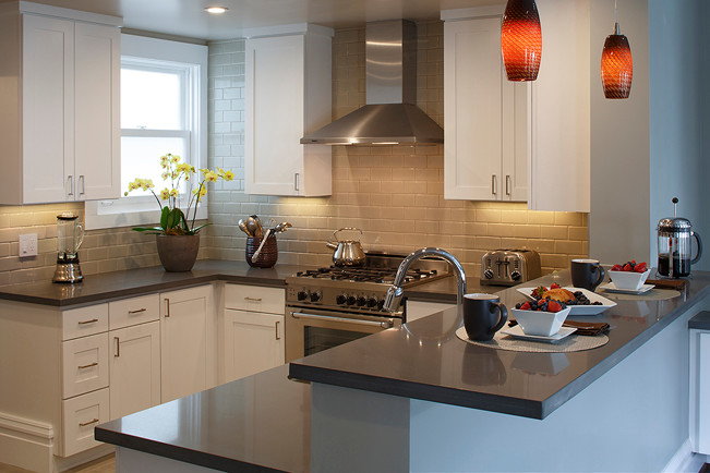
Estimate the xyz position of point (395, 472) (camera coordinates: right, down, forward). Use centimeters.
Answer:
(9, 51, 173)

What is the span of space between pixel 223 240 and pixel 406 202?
4.98ft

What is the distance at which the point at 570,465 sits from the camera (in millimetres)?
2791

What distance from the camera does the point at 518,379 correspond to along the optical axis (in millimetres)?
1753

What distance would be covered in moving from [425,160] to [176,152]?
185cm

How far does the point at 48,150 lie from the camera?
4.45m

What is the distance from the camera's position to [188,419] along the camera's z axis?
7.27 feet

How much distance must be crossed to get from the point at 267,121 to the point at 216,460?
11.8ft

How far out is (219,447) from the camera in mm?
1997

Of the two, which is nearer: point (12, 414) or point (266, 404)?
point (266, 404)

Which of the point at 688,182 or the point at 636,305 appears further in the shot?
the point at 688,182

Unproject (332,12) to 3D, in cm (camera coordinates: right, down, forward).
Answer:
(-14, -134, 476)

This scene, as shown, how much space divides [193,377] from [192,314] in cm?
40

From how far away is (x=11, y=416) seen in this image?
4363 mm

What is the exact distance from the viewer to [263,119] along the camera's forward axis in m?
5.28

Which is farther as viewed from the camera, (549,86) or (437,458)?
(549,86)

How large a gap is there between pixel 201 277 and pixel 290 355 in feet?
2.47

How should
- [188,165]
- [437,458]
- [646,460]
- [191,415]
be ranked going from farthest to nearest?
1. [188,165]
2. [646,460]
3. [191,415]
4. [437,458]

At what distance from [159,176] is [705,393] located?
3.71 metres

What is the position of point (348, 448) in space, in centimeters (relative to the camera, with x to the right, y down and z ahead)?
(-1, 48, 180)

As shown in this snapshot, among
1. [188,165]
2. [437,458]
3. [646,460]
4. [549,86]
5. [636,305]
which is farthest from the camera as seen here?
[188,165]

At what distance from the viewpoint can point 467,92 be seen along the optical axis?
15.1 feet

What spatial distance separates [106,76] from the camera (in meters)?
4.75
